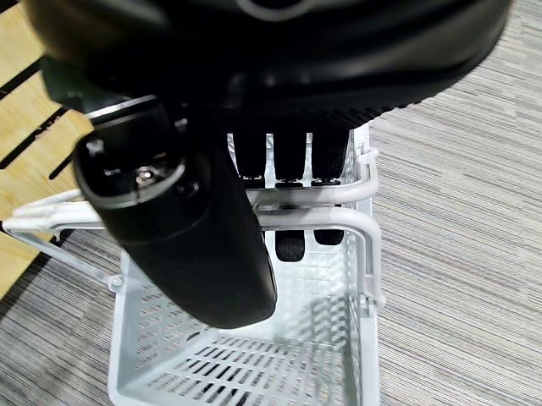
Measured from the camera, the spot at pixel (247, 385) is 29.5 cm away.
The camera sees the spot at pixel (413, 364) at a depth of 54.6 cm.
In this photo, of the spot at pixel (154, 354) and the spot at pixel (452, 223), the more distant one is the spot at pixel (452, 223).
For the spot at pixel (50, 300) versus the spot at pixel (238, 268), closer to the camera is the spot at pixel (238, 268).
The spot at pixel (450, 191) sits 77.2 cm from the camera.
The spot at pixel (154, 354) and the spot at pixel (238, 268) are 28.1 cm apart.
